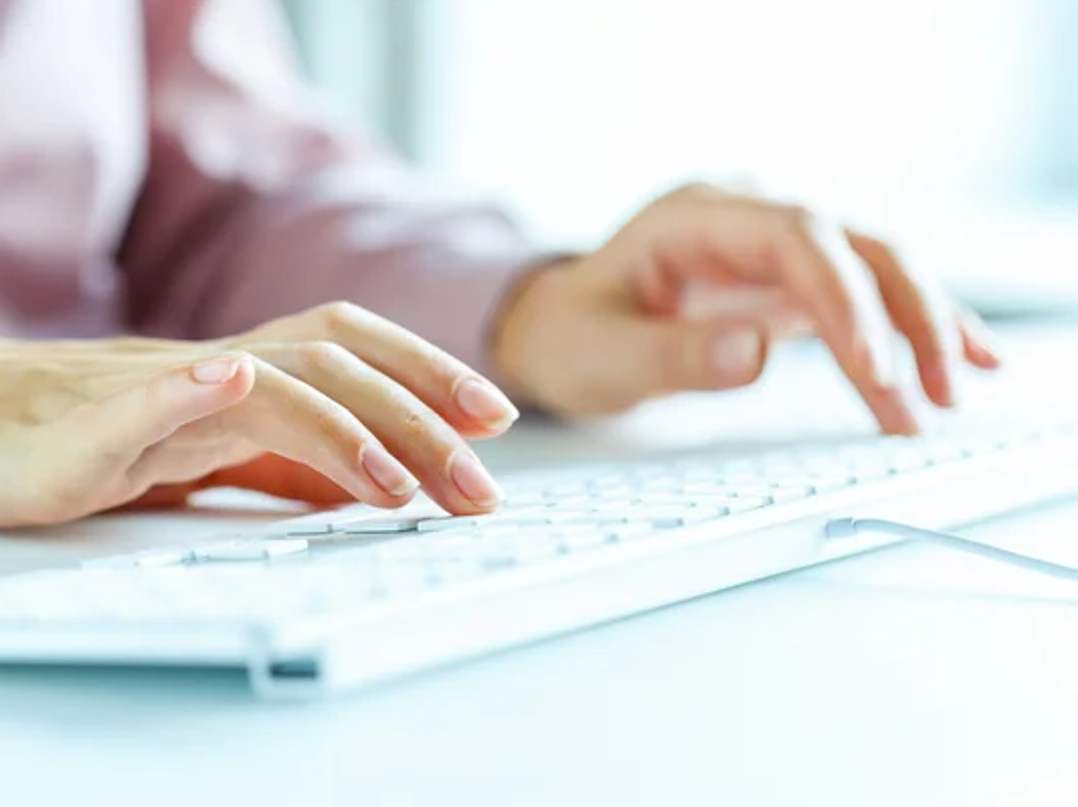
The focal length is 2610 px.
Q: camera to the keyboard key @ (245, 551) distance pls
A: 101.1cm
B: 48.3cm
C: 69.9cm
A: B
